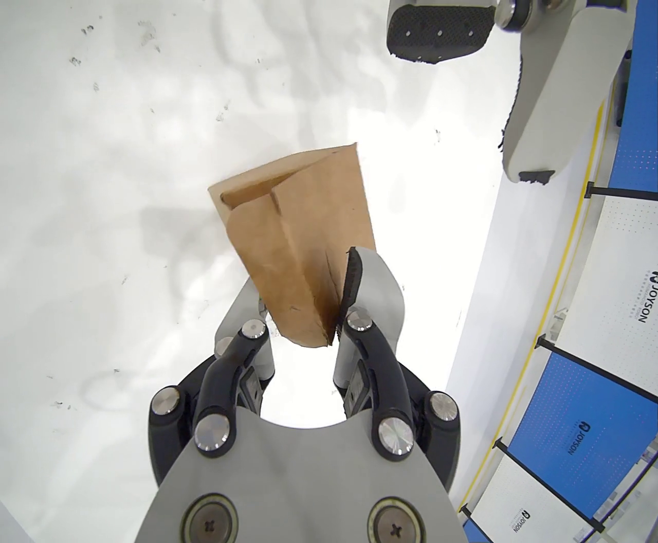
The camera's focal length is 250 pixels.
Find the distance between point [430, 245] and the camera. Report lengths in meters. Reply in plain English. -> In this image, the depth of point [430, 245] is roughly 0.304 m.
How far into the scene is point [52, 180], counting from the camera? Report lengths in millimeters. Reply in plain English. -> The estimated depth of point [52, 180] from the camera is 152 mm.
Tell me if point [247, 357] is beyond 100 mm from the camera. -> No.
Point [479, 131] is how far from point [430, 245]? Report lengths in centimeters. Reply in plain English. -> Measured in 3D, the distance from point [430, 245] to point [479, 131] is 14.7 cm.
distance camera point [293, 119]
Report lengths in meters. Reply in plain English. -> Relative to the camera, point [293, 119] sits at a depth of 0.201 m.
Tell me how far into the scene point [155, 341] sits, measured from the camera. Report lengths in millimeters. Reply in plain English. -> The estimated depth of point [155, 341] from the camera is 206 mm.
